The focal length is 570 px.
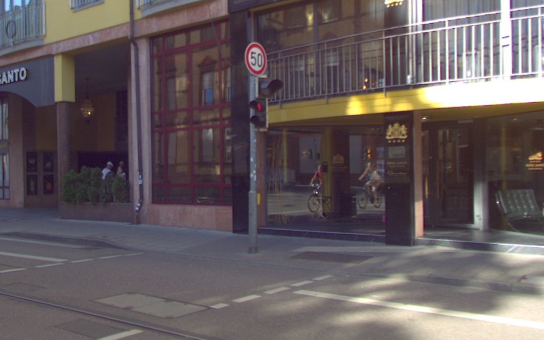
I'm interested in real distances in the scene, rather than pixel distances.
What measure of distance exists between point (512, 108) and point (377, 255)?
4.01 meters

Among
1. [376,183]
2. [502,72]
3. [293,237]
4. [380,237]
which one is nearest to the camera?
[502,72]

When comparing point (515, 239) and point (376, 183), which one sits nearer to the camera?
point (515, 239)

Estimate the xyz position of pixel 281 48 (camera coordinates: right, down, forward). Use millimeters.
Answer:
(171, -2595, 12864)

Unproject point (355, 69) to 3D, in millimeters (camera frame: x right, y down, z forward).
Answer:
(1618, -1960, 12011)

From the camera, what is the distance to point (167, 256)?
10.6 m

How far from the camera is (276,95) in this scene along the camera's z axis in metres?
10.6

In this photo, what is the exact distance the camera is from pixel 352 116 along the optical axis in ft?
39.6

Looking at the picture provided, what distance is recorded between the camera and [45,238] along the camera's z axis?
1302 cm

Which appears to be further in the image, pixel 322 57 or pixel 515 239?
pixel 322 57

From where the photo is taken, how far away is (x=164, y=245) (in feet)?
38.9

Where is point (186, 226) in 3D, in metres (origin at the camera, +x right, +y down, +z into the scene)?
(-2.09, 1.34, 13.97)

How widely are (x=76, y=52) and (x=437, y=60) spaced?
1035cm

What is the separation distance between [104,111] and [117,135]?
147cm

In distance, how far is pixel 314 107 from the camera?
455 inches

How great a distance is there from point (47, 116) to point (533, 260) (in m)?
19.7

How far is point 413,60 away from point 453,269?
13.3 ft

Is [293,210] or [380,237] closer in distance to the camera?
[380,237]

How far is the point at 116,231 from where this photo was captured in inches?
531

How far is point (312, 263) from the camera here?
9.72 m

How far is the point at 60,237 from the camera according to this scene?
12.7m

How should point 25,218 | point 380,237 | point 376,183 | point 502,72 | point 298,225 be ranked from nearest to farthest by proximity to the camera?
point 502,72 → point 380,237 → point 298,225 → point 25,218 → point 376,183

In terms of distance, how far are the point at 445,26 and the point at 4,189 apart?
19.4 m
